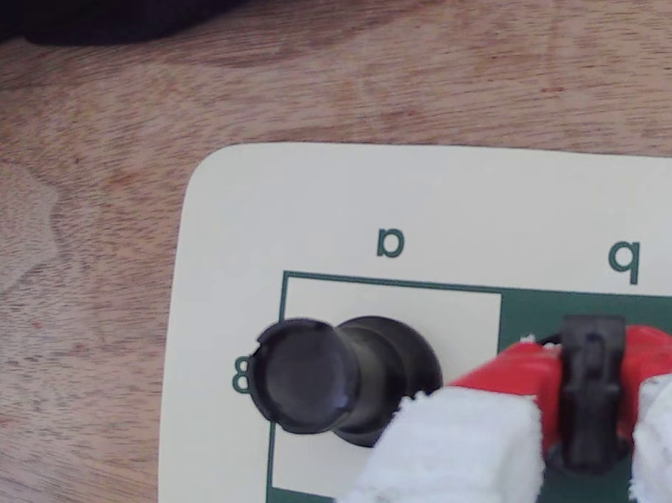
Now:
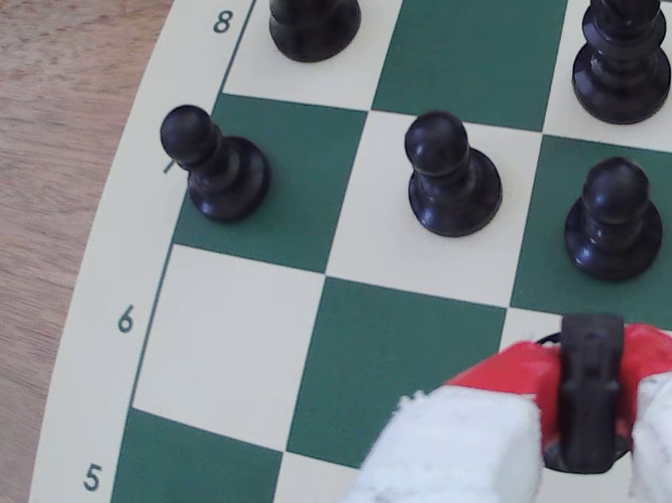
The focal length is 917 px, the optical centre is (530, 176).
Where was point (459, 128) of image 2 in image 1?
out of view
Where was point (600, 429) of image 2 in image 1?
on the gripper
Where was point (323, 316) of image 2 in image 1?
out of view
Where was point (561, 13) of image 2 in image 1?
out of view
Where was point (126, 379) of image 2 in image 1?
out of view
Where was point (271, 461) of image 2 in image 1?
out of view
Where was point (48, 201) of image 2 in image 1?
out of view
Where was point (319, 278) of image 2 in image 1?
out of view
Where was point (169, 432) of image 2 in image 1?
out of view
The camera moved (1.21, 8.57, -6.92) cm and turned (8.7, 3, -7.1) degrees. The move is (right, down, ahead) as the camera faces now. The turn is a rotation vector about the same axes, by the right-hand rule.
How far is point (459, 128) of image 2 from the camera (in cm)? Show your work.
Same point in image 1: out of view, so can't triangulate
Estimated depth ≈ 15.9 cm
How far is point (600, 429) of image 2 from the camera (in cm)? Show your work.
Same point in image 1: it moves with the camera, so can't triangulate
Estimated depth ≈ 11.4 cm
